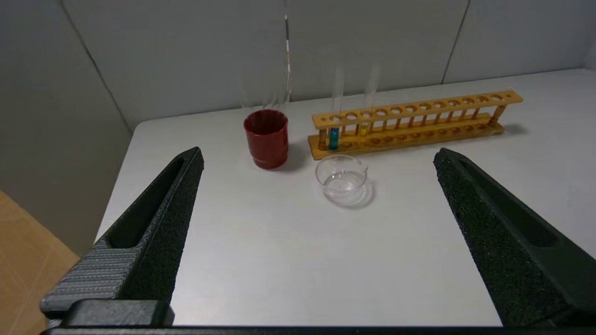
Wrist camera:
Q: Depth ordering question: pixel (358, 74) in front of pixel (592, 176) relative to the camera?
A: no
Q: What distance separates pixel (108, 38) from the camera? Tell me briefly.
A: Roughly 595 millimeters.
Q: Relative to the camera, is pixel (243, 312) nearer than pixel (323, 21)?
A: yes
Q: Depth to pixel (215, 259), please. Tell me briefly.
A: Depth: 450 millimeters.
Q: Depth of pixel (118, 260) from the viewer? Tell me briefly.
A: 71 millimeters.
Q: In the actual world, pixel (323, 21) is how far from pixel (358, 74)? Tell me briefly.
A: That's roughly 162 millimeters.
